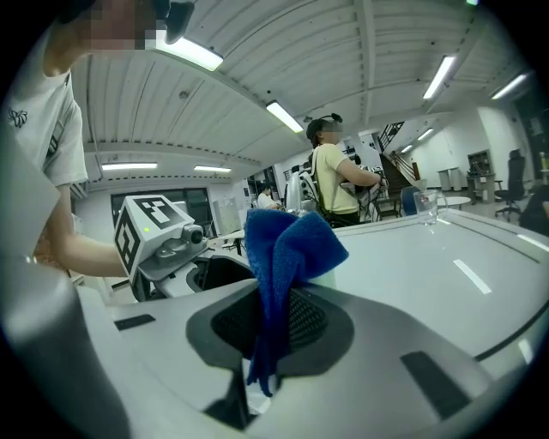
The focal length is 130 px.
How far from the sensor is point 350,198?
0.697 m

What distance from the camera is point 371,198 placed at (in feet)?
2.286

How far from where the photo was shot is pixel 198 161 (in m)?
3.391

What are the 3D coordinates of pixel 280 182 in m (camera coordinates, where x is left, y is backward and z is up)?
(-0.230, -6.440, 1.744)

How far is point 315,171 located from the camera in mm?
779

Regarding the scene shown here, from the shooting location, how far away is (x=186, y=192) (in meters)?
4.451

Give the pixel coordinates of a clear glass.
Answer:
(426, 205)

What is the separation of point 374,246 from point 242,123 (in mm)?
3064

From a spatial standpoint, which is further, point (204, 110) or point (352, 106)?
point (352, 106)

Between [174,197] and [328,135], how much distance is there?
534.9 cm

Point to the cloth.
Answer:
[283,257]

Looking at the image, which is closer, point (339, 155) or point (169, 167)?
point (339, 155)

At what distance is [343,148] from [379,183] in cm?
953.3

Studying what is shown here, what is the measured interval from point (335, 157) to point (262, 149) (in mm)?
3756

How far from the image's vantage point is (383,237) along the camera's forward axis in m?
0.323

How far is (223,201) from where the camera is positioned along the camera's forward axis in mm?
5073

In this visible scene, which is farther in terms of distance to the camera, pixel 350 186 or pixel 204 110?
pixel 204 110

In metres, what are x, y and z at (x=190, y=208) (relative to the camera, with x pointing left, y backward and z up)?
(3.345, -4.521, 0.300)

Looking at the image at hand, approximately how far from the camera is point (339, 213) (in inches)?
27.95
